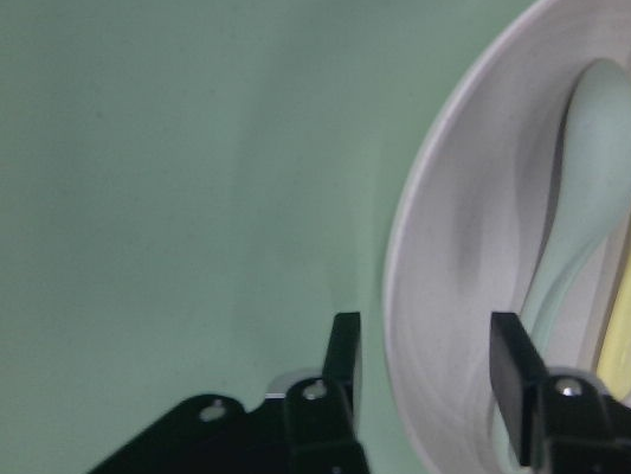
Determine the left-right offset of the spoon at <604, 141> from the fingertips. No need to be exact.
right 6 cm
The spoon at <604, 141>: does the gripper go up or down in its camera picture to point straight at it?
up
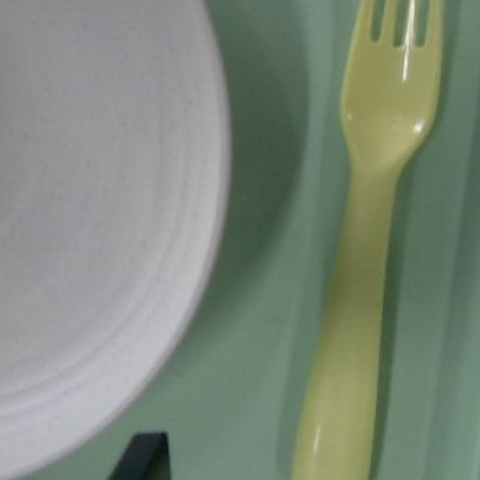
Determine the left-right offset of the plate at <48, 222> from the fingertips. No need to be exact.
left 9 cm
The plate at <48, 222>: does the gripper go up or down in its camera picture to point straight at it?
up
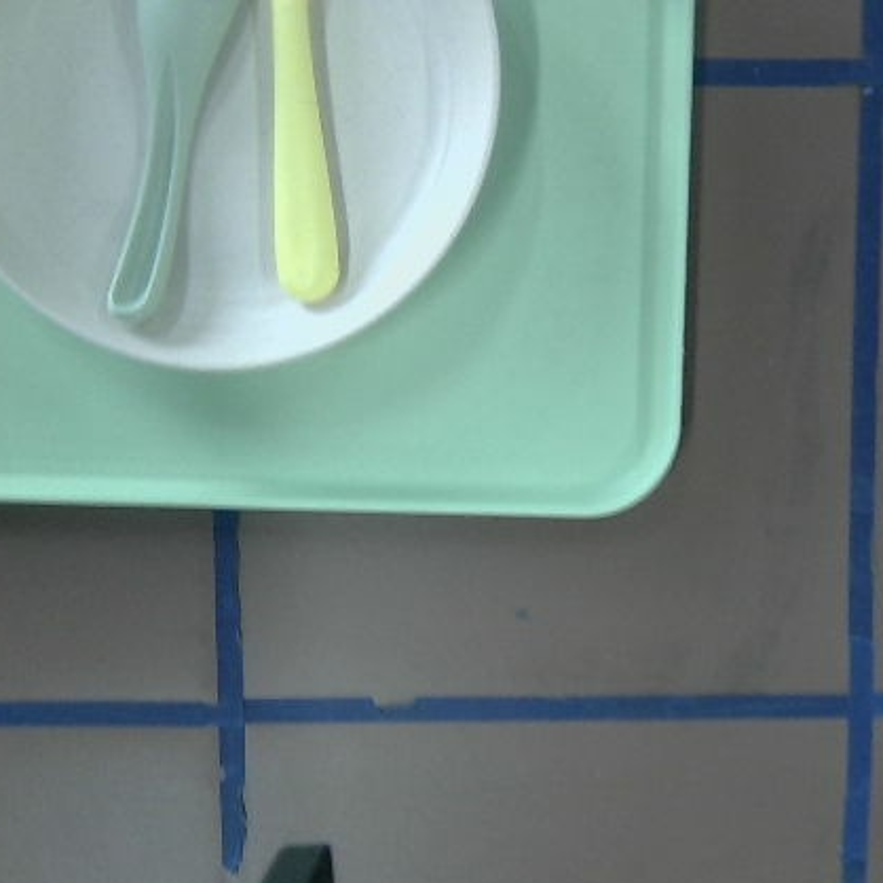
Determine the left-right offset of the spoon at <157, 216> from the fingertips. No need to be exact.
left 16 cm
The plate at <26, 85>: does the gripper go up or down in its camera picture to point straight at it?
up
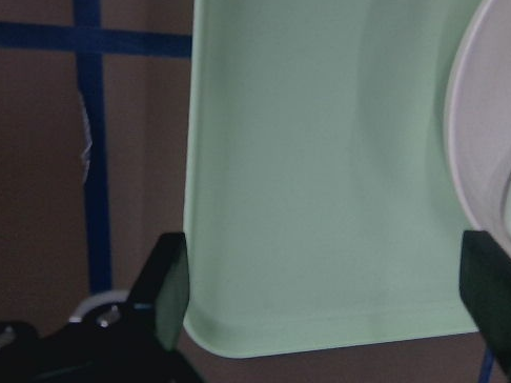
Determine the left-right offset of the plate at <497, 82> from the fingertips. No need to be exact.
right 9 cm
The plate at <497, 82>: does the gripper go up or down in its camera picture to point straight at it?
up
